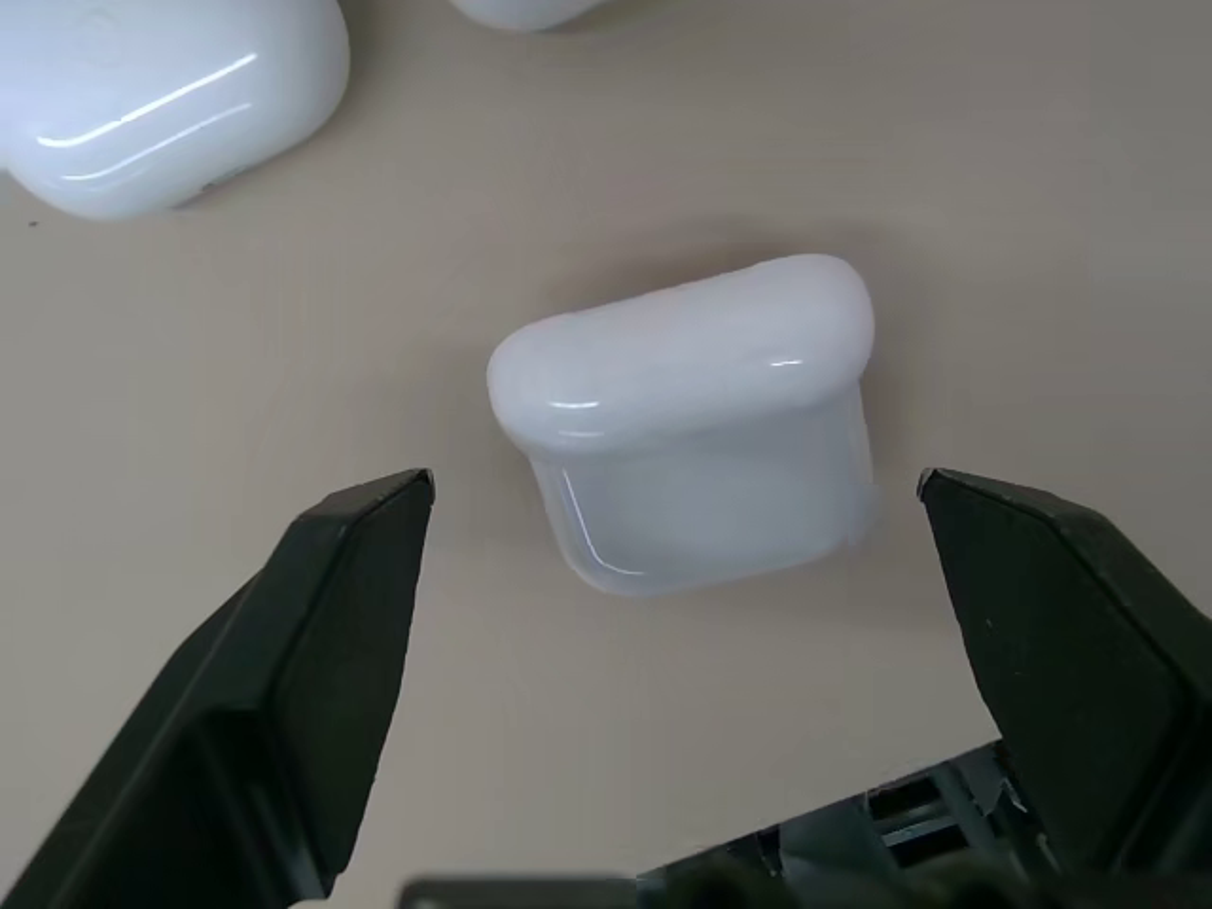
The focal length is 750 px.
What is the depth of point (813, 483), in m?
0.10
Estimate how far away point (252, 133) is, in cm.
9.3
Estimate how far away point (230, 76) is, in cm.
8.8
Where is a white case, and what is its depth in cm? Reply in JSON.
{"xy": [692, 421], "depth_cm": 9.6}
